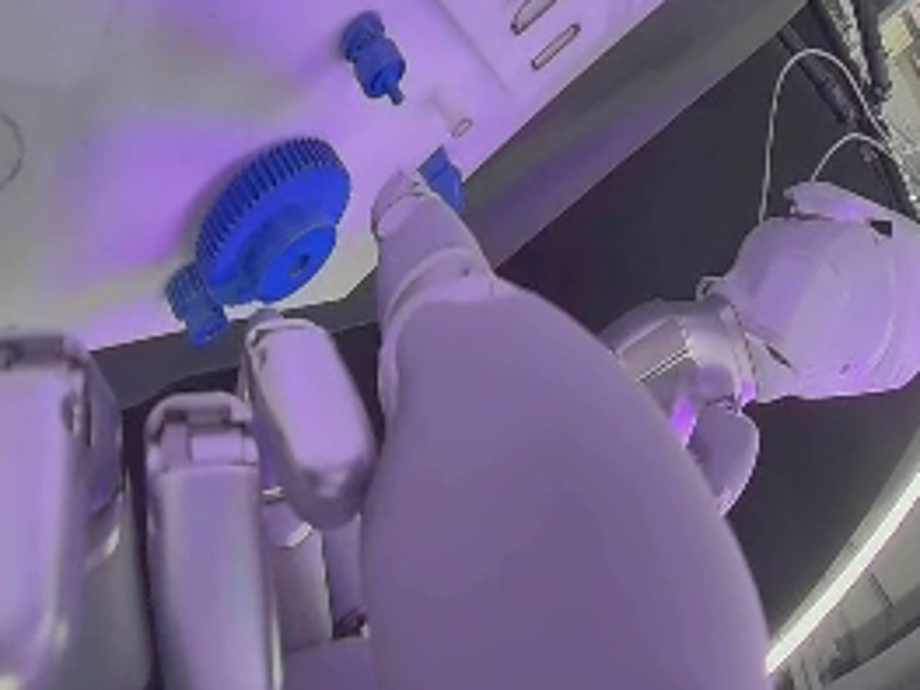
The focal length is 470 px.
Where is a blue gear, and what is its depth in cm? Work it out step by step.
Position in the image: (271, 229)
Opposite edges: (208, 291), (337, 162)
Size in the image = √((337 − 208)² + (291 − 162)²) = 182 px
Actual size ≈ 5.6 cm
Distance = focal length × actual size ÷ size in the image = 470 × 5.6 ÷ 182 = 14.5 cm
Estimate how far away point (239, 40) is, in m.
0.101
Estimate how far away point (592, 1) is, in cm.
16.4
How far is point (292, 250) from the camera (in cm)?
15.5
